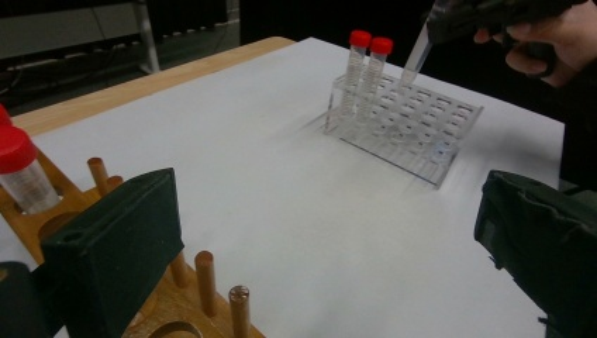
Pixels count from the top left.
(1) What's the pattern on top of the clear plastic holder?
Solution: It has a grid of round holes.
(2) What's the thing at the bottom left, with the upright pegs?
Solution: It's a wooden rack with pegs and round holes.
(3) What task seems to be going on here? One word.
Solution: Racking
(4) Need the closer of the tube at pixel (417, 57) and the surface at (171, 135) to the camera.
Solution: Closer: the tube at pixel (417, 57)
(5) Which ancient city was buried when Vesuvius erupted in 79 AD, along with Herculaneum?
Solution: Pompeii was buried in that eruption.
